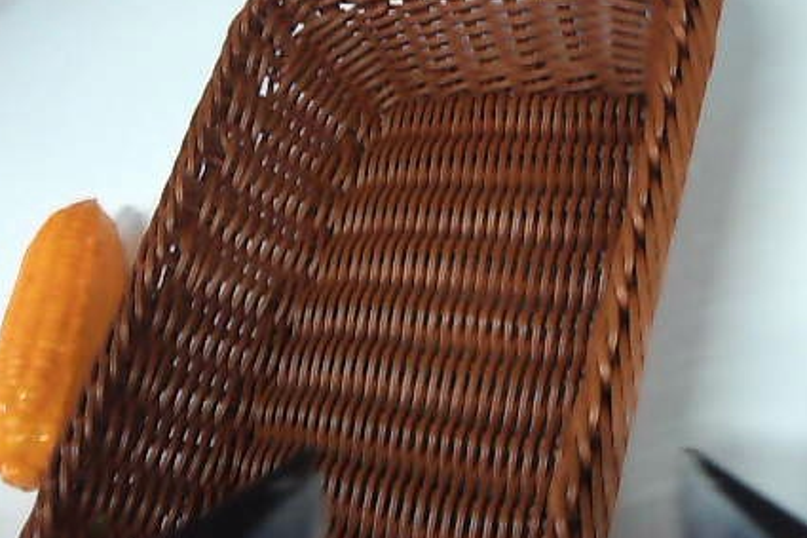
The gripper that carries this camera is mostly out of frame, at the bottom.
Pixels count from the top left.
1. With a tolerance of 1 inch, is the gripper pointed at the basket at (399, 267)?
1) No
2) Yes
1
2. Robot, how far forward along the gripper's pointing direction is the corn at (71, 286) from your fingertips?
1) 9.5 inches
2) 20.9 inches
1
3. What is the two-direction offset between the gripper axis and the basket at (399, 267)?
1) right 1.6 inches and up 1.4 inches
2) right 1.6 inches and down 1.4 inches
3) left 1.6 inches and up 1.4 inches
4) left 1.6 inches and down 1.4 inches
4
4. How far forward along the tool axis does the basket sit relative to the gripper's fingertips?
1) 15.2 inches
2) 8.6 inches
2
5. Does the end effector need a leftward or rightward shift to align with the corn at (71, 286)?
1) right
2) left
2
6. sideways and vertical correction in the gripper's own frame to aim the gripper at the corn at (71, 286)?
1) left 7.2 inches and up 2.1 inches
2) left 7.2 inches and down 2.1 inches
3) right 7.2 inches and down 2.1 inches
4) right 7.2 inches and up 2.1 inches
2
